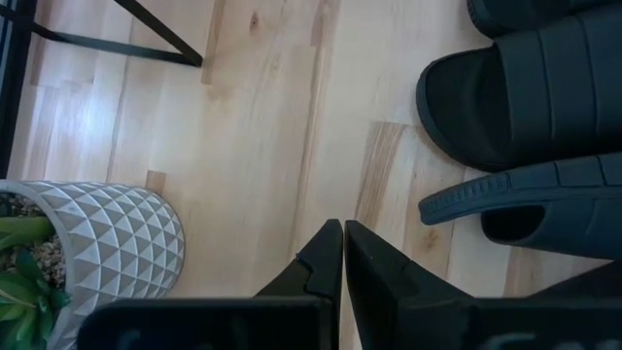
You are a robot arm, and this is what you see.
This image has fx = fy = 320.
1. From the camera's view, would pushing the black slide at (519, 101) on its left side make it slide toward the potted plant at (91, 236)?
no
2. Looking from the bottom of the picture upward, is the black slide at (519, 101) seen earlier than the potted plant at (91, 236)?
no
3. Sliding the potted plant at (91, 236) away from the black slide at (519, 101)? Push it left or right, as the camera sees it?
left
